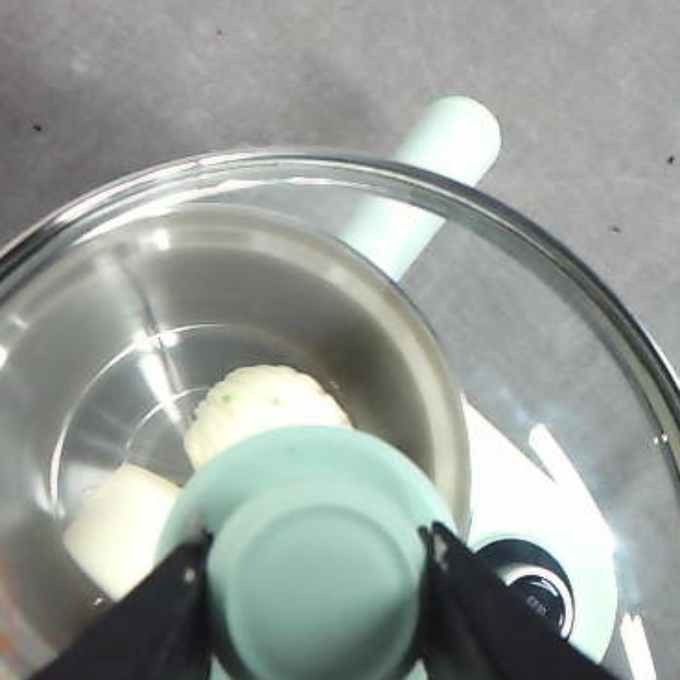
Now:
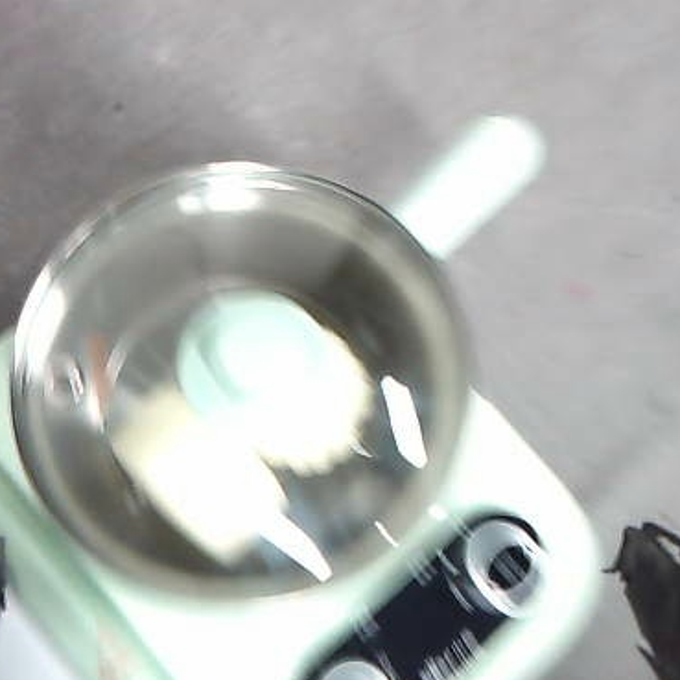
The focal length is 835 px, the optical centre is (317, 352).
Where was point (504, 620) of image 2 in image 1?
hidden
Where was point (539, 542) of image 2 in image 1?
[557, 568]
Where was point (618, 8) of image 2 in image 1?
out of view
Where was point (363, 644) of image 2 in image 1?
out of view
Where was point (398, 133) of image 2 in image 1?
[351, 122]
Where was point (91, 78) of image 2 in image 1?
[3, 99]
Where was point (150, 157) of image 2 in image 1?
[79, 180]
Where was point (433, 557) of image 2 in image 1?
hidden
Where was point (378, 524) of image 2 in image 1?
hidden
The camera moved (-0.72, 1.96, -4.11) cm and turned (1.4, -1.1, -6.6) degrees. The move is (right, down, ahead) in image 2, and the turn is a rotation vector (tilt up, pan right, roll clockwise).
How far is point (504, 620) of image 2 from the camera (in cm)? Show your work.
Same point in image 1: hidden, so can't triangulate
Estimated depth ≈ 35.7 cm
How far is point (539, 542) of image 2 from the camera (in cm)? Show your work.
Same point in image 1: (557, 568)
Lens distortion: small
With the camera's turn undone = (557, 568) rotated by (-1.4, 1.1, 6.6) degrees = (548, 619)
Parallax in y = 619 - 542 = 77 px
Pixels from centre = 619 - 352 = 267 px
Depth = (focal length * move down - pixels from centre * move ahead) / parallax = (835 * 1.96 - 267 * (-4.11)) / 77 = (1636.6 - (-1097.37)) / 77 = 2733.97 / 77 = 35.5 cm
